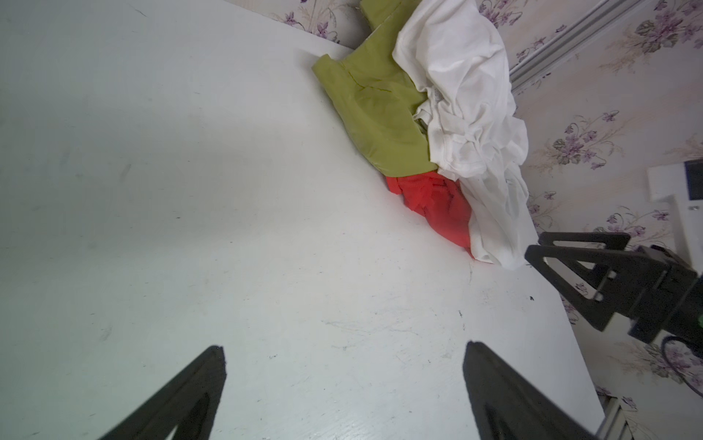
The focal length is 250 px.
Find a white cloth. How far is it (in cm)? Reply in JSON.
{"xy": [450, 49], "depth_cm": 32.1}
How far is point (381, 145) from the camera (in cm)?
32.3
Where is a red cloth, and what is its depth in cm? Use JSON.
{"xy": [433, 196], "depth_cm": 37.1}
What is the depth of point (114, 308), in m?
0.183
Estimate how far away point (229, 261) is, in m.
0.231
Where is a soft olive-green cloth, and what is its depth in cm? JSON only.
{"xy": [377, 98], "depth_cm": 34.2}
